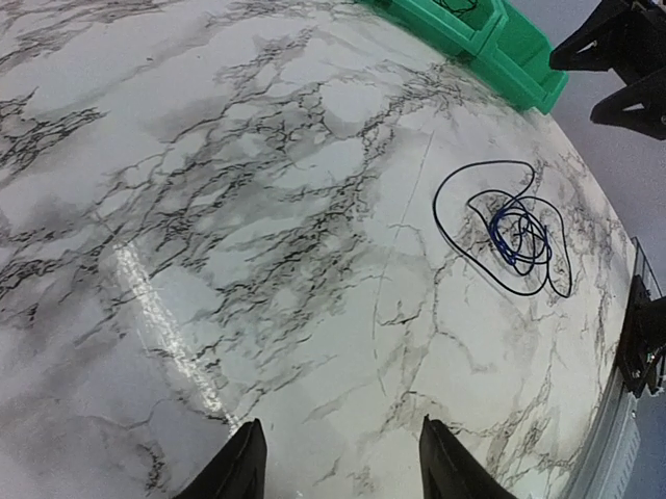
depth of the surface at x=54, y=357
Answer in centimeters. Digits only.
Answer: 10.8
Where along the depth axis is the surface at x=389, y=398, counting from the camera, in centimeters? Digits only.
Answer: 16.5
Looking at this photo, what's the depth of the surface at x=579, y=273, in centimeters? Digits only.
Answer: 29.9
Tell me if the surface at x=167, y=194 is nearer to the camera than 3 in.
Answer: nope
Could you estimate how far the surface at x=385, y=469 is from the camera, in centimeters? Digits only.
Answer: 14.9
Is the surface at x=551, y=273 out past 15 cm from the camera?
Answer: yep
